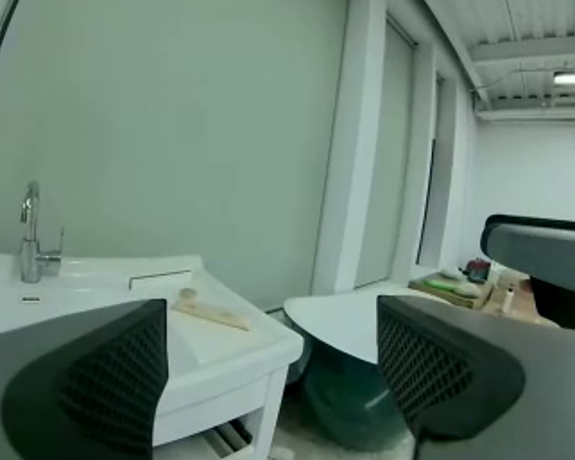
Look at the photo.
Which is the closer of the two, the spot at (285, 81) or the spot at (85, 183)?
Weighing the spot at (285, 81) against the spot at (85, 183) for camera distance, the nearer is the spot at (85, 183).

State how much farther from the camera the spot at (480, 301) is than the spot at (142, 383). Roughly is fine.
Behind the spot at (142, 383), at a greater camera distance, sits the spot at (480, 301), by 154cm.

What's the camera's distance to the spot at (540, 176)? Roughly is fine.
In this image, the depth of the spot at (540, 176) is roughly 282cm.

What's the distance from my viewpoint to the spot at (260, 86)? Roughly is fine.
By my estimate, the spot at (260, 86) is 105cm from the camera.

Depth to the spot at (101, 210), please. Roughly is fine.
In camera coordinates, the spot at (101, 210) has a depth of 77cm.

how far is the spot at (142, 383) from the spot at (285, 81) in real life
Roughly is fine.
Straight-line distance, the spot at (285, 81) to the spot at (142, 383): 128cm.

